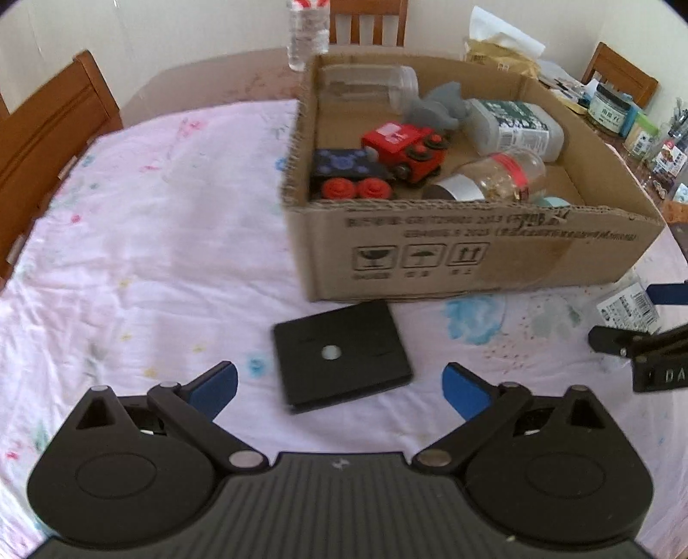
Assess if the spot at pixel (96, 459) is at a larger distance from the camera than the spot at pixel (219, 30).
No
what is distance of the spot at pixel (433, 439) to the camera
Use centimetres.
Around 15 cm
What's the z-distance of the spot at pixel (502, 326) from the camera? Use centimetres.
Around 18 cm
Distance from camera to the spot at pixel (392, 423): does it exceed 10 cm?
Yes
